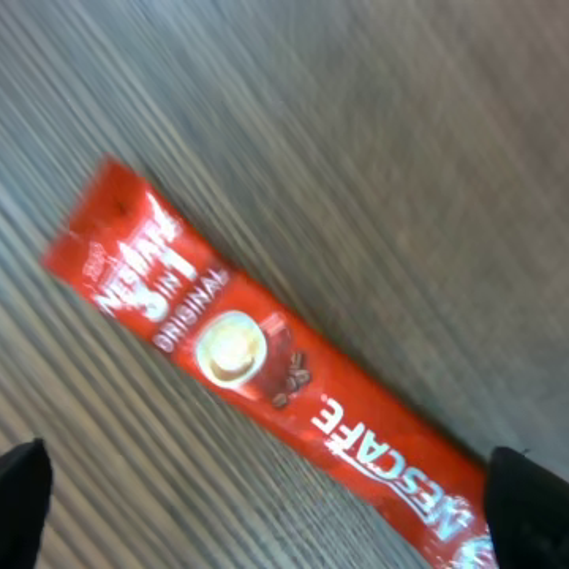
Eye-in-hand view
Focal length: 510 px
the red-and-white packet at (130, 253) sideways correction	left 3cm
approach-axis distance from the fingertips to the red-and-white packet	5cm
